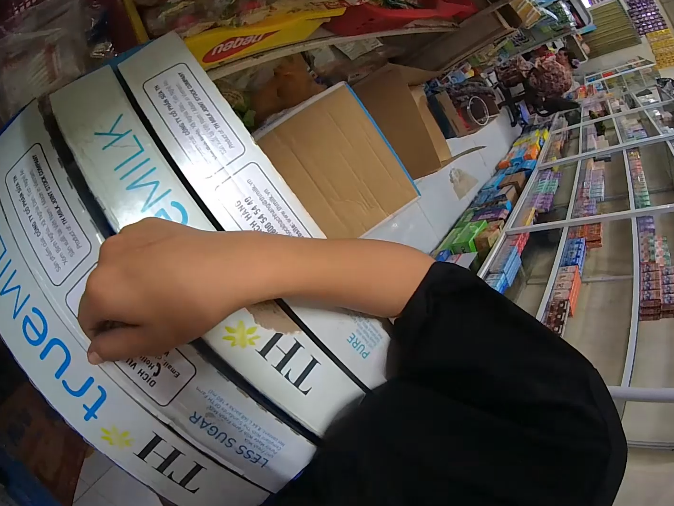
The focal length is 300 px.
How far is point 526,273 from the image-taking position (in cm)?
151.4

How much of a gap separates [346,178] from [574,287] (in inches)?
37.63

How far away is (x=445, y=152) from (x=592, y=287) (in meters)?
1.057

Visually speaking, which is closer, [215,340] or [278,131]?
[215,340]

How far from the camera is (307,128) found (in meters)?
0.547

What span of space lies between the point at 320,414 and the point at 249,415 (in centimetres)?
6.6

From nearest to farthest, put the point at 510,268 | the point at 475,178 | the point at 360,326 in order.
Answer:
the point at 360,326, the point at 510,268, the point at 475,178

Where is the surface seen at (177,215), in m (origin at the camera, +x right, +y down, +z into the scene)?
(-0.117, -0.027, 0.191)

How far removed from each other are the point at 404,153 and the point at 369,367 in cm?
58.5

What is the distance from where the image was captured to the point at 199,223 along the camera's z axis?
0.200 m

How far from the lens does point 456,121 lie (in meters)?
0.946

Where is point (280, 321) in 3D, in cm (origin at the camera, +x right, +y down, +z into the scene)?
(-4.5, 5.5, 22.9)

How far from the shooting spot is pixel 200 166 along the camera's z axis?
19.7 cm

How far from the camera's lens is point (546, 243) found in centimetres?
166.3

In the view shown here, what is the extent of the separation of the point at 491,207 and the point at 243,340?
1767 mm

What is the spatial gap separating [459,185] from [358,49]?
1387 millimetres

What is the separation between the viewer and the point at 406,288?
0.793 feet

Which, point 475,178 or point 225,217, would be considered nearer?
point 225,217

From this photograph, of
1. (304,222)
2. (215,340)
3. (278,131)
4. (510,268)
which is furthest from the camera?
(510,268)

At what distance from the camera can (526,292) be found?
140.2cm

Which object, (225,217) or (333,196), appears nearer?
(225,217)

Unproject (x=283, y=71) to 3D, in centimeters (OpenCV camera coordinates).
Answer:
(-14.7, -47.8, 66.2)

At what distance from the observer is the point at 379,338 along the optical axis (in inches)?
10.85
